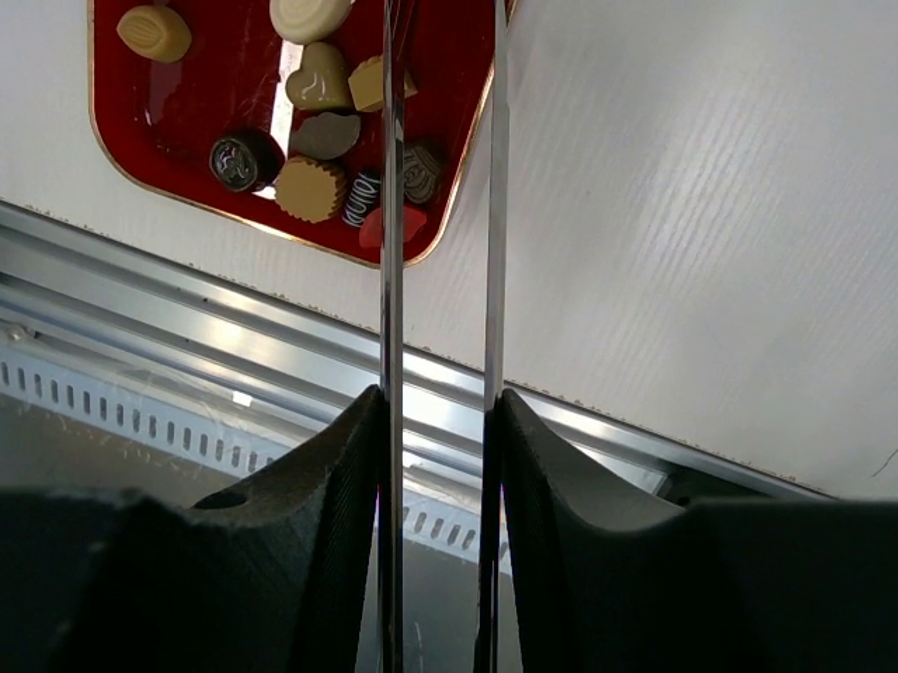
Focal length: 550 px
1. Would the fingers be to the right of the tray at pixel x=160, y=115 in this picture? (Y/N)
Y
2. right or left: where does the tan round at pixel x=310, y=188 have to go to get to the tray at pixel x=160, y=115?
left
3. Picture the gripper moving 10 inches forward the way it points: would its fingertips end up short of the tray at pixel x=160, y=115? (Y/N)
N
